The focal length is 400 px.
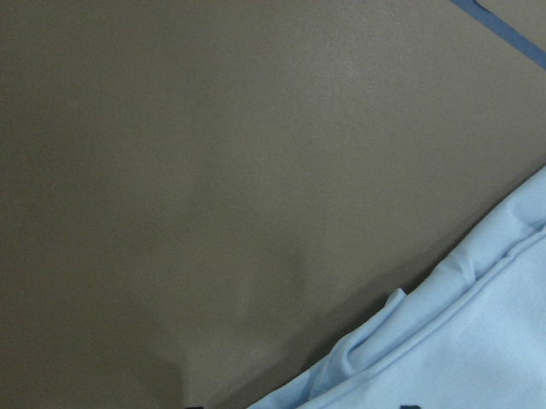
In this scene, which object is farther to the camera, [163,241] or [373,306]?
[373,306]

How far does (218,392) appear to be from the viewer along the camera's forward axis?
171 millimetres

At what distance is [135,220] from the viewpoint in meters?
0.160

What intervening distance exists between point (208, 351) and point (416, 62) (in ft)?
0.570

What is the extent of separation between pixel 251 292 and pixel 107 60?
4.45 inches

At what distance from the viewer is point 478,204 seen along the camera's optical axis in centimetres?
21.8

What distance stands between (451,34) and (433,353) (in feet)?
0.548

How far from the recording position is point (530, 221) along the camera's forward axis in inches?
8.70

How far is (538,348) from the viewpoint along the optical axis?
0.721 feet

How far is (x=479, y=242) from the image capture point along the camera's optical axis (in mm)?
210

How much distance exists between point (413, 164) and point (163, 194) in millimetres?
125

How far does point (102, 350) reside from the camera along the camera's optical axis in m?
0.156

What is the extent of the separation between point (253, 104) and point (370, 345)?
0.123 meters

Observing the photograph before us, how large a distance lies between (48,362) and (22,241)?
0.047 meters

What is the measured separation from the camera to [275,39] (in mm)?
180

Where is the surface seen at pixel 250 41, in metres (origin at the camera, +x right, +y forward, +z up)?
(-0.010, 0.176, 0.074)

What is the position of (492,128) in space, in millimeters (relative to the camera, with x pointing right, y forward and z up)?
(123, 222, 44)

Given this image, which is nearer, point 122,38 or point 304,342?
point 122,38

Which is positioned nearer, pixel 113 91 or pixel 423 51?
pixel 113 91

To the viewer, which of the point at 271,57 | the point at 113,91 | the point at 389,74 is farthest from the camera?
the point at 389,74

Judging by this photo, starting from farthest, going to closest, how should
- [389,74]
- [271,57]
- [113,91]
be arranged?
1. [389,74]
2. [271,57]
3. [113,91]

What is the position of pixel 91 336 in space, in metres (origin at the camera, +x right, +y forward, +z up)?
(-0.071, 0.155, -0.051)

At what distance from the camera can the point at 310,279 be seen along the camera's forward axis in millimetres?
185
